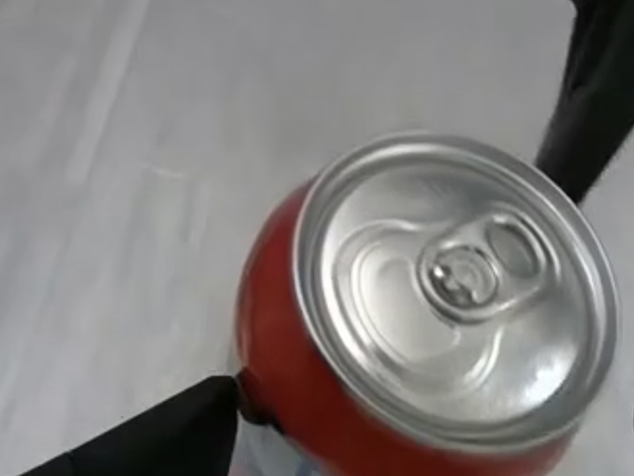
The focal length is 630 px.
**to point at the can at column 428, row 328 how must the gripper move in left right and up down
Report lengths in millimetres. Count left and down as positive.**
[+3, -22]

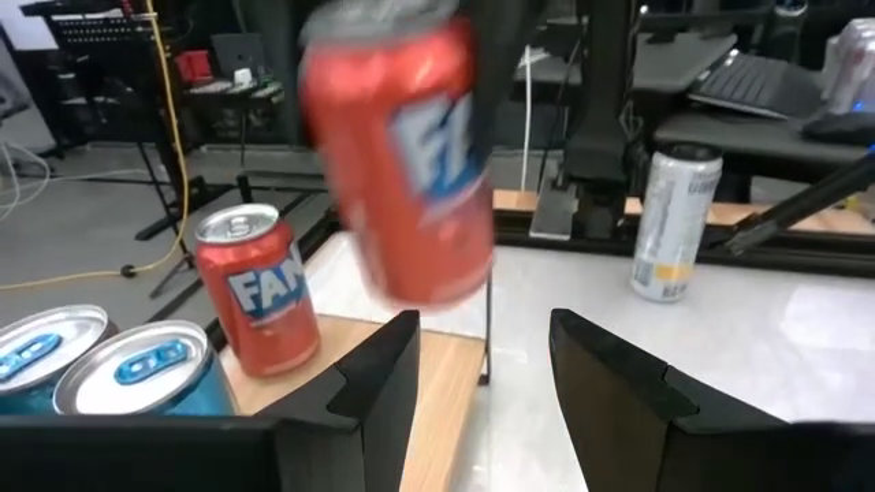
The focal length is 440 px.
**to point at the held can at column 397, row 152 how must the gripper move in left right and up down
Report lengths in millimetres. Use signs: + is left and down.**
[+25, -36]

